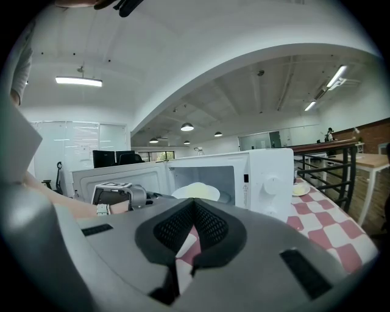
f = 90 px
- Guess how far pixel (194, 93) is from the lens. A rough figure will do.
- 315 cm
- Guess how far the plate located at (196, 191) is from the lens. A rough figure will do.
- 28 cm
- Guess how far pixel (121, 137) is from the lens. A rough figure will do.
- 261 cm
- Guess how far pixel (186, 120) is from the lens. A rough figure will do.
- 503 cm
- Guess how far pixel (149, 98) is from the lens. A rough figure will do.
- 207 cm
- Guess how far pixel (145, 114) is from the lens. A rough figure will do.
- 211 cm
